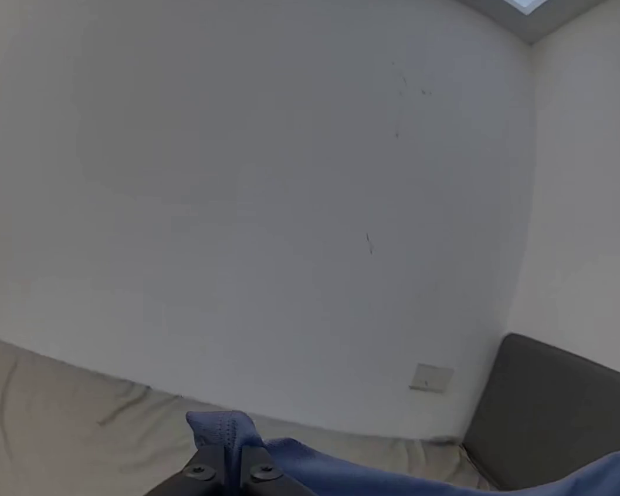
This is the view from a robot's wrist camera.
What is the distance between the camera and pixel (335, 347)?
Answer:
105.4 cm
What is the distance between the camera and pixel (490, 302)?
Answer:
117.3 cm
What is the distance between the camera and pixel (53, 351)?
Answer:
86.3 cm
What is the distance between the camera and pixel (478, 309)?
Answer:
116.2 cm
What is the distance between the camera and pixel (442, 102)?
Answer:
114.3 cm
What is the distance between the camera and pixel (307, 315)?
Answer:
103.6 cm
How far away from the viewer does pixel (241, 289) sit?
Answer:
99.5 cm
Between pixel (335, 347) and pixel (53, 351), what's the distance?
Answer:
97.7 cm
